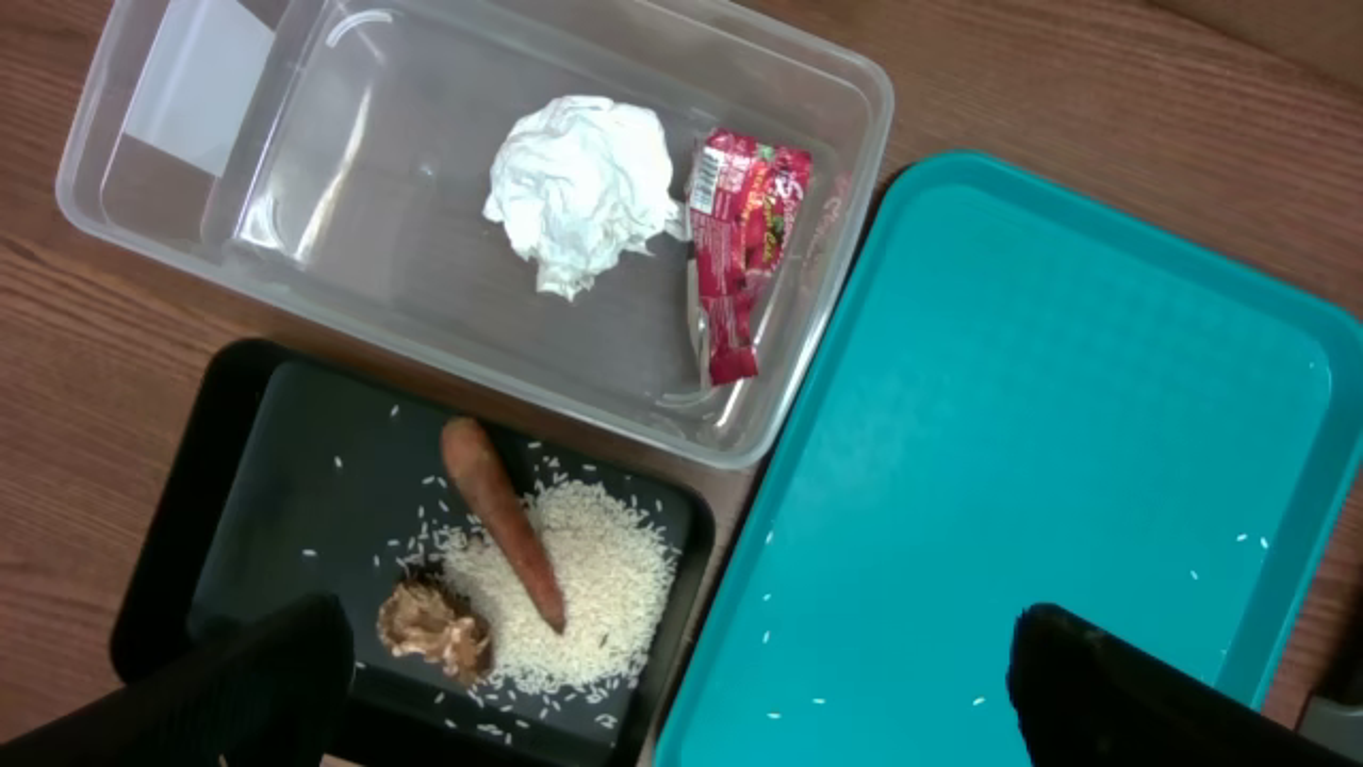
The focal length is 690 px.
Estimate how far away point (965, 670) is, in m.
0.39
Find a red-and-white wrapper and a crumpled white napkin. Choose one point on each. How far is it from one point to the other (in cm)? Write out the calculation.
Red-and-white wrapper: at (742, 243), depth ≈ 37.3 cm
Crumpled white napkin: at (580, 190), depth ≈ 33.4 cm
Offset in the image plane ≈ 8.3 cm
Depth offset = 37.3 - 33.4 = 3.9 cm
Distance = √(offset in the image plane² + depth offset²) = √(8.3² + 3.9²) = 9.2 cm
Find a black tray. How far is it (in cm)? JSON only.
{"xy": [280, 491], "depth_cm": 38.2}
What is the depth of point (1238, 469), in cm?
39.9
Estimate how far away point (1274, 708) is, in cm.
39.9
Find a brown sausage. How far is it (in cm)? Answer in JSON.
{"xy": [501, 523], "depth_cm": 36.2}
